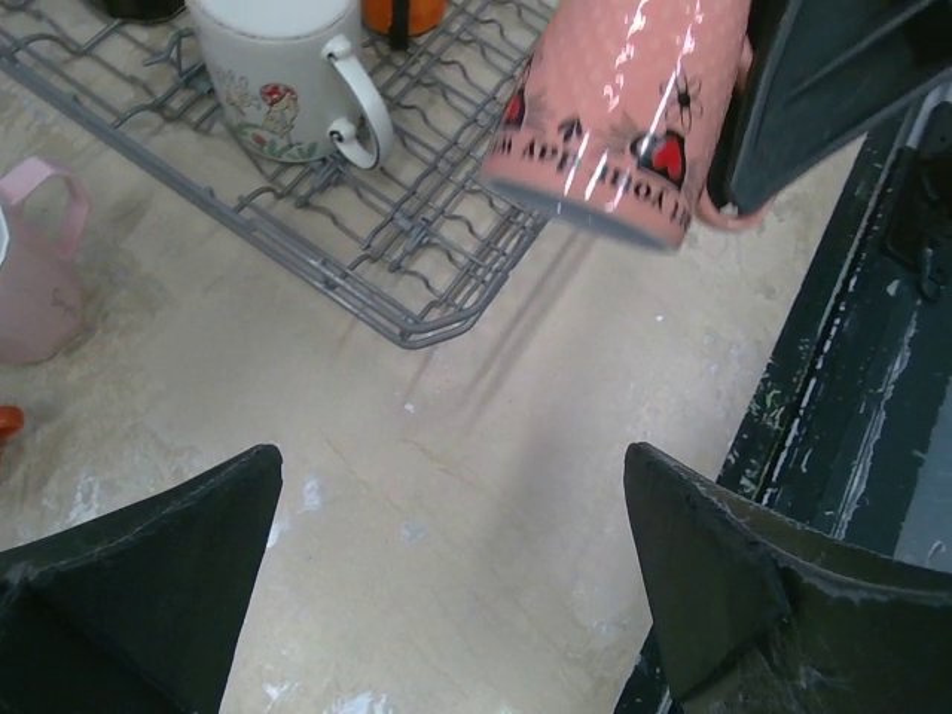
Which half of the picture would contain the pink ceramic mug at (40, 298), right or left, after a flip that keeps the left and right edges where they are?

left

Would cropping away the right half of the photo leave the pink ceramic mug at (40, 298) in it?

yes

